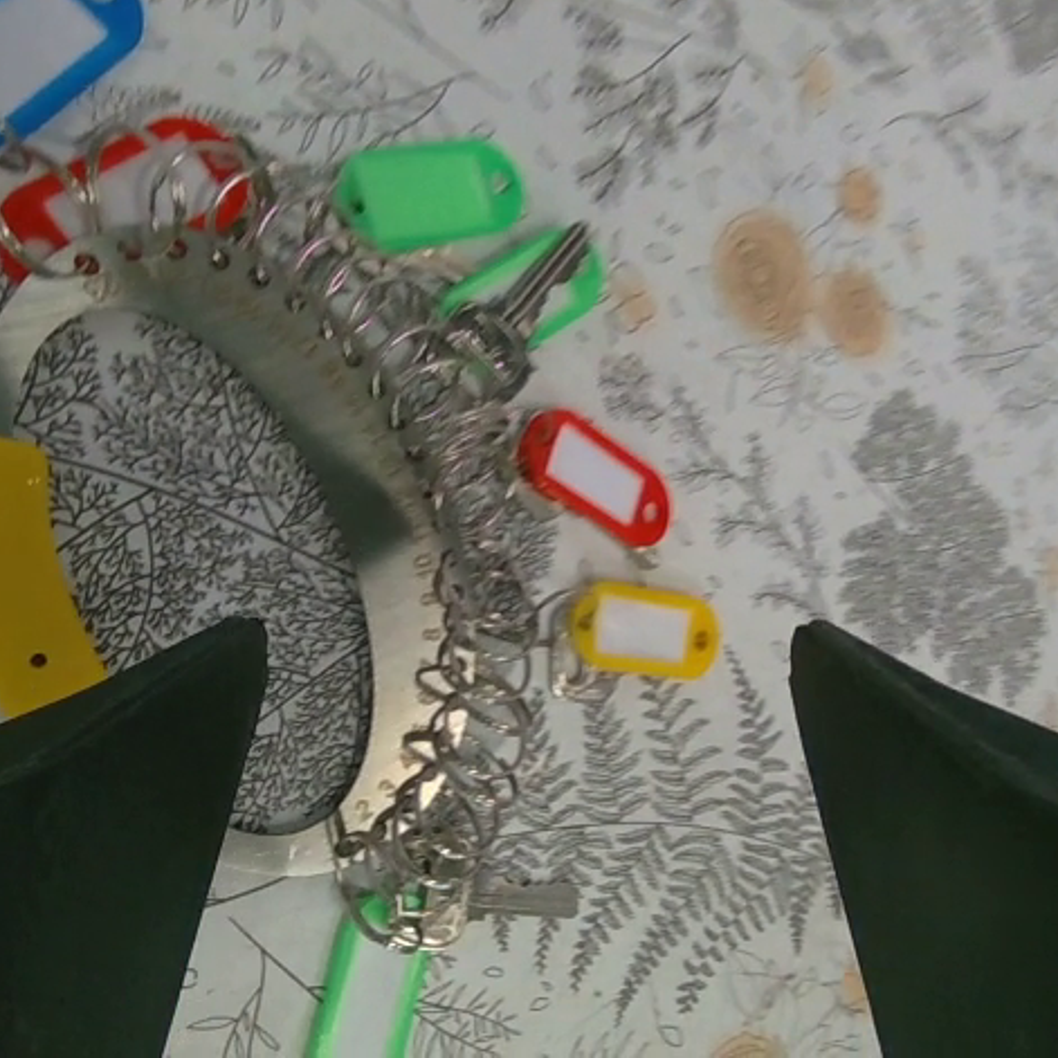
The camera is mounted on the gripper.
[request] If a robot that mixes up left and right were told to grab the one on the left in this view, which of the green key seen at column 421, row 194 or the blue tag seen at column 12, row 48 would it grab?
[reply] the green key
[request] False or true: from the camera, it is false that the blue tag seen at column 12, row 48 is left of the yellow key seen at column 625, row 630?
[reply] false
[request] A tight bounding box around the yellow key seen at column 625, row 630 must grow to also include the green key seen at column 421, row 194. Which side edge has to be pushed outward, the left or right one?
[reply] left
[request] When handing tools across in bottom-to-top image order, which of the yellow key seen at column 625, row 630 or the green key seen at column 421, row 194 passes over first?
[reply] the yellow key
